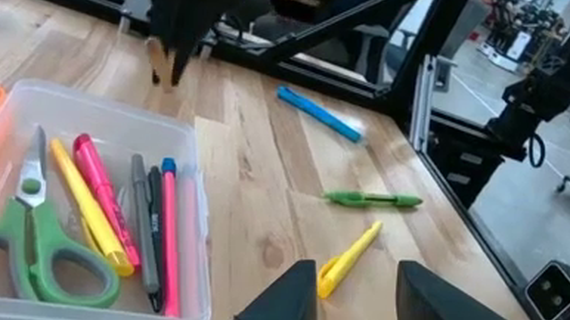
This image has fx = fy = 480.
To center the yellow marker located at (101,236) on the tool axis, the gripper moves 0.14 metres left and 0.06 metres down.
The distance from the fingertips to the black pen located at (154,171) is 0.30 metres.
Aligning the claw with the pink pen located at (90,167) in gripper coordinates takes 0.17 metres left and 0.04 metres down.
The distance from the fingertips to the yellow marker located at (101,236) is 0.23 metres.
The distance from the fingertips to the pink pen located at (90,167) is 0.29 metres.
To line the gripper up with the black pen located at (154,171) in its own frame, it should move 0.14 metres left and 0.05 metres down.
